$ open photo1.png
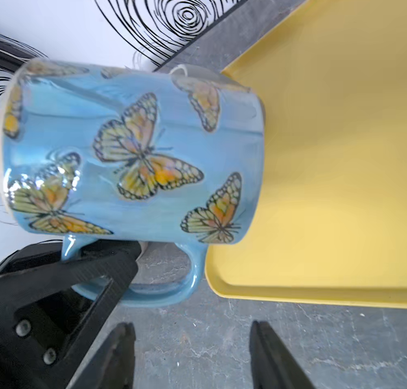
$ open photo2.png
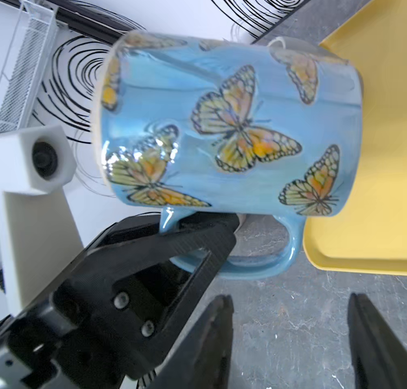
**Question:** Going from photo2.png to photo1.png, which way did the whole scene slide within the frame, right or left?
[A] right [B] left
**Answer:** B

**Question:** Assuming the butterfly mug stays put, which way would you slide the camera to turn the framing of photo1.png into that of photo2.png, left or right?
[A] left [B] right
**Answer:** A

